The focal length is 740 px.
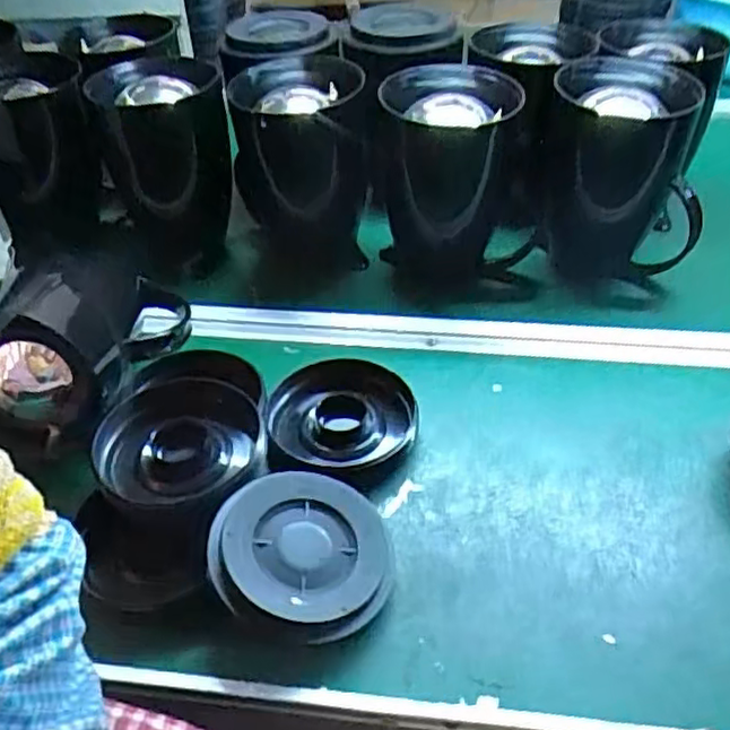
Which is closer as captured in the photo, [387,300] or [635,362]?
[635,362]

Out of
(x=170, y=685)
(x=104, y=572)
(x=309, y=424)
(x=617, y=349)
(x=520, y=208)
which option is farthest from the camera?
(x=520, y=208)

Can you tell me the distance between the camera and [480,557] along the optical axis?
51.9cm

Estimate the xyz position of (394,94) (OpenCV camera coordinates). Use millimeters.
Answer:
(29, -264, 719)

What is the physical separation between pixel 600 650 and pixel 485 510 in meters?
0.125

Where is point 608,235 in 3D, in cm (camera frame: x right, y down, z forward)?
(24.5, -13.0, 74.1)

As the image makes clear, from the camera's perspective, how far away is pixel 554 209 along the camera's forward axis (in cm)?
75.8

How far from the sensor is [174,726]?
386 millimetres

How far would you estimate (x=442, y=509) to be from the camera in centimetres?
55.5

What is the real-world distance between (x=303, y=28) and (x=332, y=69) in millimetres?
79

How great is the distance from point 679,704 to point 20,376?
516mm

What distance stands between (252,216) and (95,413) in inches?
14.21

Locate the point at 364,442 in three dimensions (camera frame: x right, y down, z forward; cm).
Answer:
(0.0, 6.2, 59.5)

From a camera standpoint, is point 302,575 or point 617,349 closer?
point 302,575

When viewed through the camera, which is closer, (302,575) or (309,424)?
(302,575)

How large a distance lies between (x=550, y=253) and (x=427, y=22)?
0.965 feet

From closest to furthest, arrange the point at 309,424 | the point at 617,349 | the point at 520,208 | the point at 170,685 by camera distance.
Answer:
the point at 170,685
the point at 309,424
the point at 617,349
the point at 520,208

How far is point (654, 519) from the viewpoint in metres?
0.546

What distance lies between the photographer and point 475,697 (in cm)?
44.9

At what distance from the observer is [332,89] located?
2.341 feet

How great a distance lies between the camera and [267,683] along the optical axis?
0.453m

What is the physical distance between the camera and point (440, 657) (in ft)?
1.526

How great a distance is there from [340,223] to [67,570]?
2.003ft
